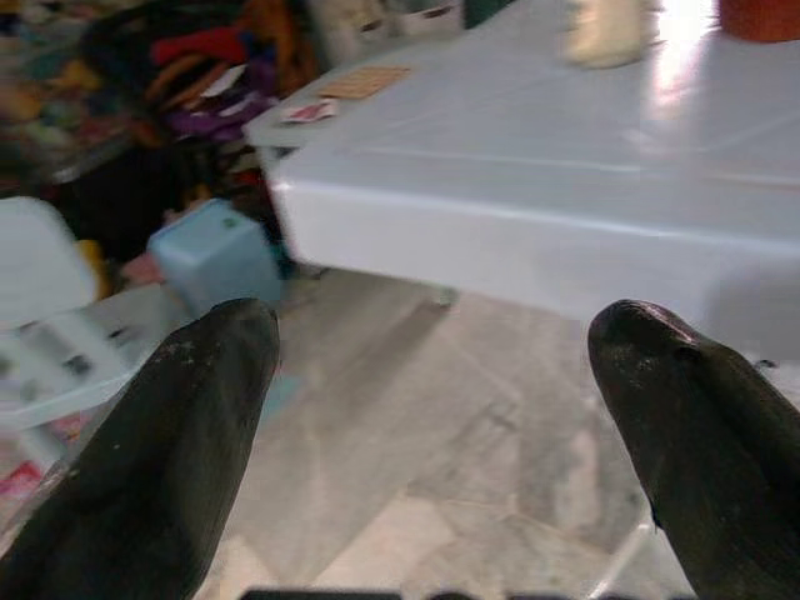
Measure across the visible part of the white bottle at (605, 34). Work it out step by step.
True size ≈ 3.9 cm
Edges: (568, 34), (648, 34)
Apparent size = 648 − 568 = 80 px
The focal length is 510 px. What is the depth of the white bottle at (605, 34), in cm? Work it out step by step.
Depth = focal length × true size ÷ apparent size = 510 × 3.9 ÷ 80 = 24.9 cm
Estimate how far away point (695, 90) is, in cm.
22.8
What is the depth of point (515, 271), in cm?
19.2
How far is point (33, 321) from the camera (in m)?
0.77
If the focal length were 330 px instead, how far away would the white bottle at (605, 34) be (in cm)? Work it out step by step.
Depth = focal length × true size ÷ apparent size = 330 × 3.9 ÷ 80 = 16.1 cm
